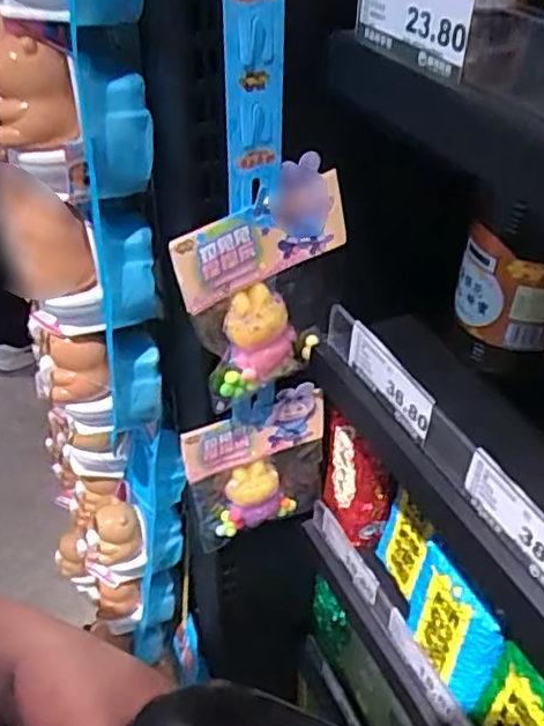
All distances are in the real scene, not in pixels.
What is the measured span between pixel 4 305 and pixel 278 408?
164.8 centimetres

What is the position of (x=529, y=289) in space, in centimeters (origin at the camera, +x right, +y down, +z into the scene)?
(16.8, -4.8, 44.3)

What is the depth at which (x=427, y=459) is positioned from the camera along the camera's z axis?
444 millimetres

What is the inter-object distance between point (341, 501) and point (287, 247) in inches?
10.94

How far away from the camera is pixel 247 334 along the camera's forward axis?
0.494m

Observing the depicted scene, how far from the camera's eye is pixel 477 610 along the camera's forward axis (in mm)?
454

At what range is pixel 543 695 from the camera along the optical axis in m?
0.407

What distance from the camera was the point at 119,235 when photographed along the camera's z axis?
1.666ft

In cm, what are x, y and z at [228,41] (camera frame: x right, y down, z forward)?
(-2.5, -18.3, 39.0)

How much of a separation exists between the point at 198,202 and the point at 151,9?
11.7 centimetres

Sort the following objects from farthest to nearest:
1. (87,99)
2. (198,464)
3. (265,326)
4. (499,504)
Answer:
(198,464) → (265,326) → (87,99) → (499,504)

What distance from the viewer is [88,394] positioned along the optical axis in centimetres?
55.9

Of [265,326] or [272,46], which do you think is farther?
[265,326]

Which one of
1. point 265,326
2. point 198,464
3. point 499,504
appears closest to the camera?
point 499,504

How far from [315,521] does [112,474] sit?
24.2cm

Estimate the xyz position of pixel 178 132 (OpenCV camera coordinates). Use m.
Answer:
(-0.059, -0.146, 0.432)

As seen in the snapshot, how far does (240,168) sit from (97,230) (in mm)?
118

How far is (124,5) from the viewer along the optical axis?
400mm

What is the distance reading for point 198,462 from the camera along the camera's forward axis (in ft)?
1.874

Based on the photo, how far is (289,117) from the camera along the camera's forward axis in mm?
452

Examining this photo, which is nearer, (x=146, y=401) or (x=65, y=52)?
(x=65, y=52)

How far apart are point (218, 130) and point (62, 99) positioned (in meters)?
0.101
